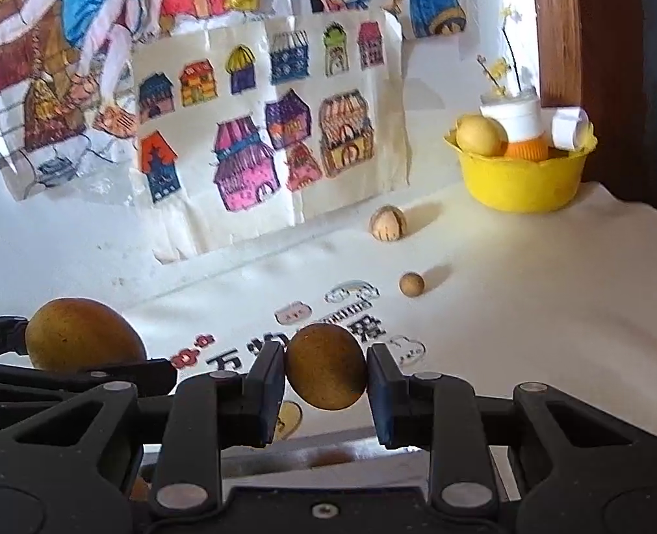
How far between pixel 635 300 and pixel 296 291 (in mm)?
379

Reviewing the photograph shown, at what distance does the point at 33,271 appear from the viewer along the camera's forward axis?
49.6 cm

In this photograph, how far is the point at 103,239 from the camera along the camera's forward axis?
0.526m

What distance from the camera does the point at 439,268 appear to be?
55.4cm

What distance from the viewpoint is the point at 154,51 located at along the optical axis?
0.448 meters

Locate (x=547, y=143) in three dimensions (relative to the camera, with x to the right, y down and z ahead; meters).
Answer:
(0.297, -0.163, 0.597)

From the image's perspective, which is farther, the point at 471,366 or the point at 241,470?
the point at 471,366

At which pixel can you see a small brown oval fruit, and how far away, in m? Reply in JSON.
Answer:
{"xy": [325, 367], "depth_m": 0.130}

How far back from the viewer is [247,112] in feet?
1.772

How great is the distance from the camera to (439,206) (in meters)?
0.684

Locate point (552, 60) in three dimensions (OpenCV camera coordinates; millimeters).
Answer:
(332, -300, 618)

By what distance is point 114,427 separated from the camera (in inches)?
2.93

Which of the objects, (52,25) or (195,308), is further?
(195,308)

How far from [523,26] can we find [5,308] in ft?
2.676

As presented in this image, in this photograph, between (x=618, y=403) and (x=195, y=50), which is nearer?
(x=618, y=403)

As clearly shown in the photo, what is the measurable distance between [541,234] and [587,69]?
0.270 meters

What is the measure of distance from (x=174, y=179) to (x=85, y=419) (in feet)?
1.611

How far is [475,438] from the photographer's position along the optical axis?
74 millimetres
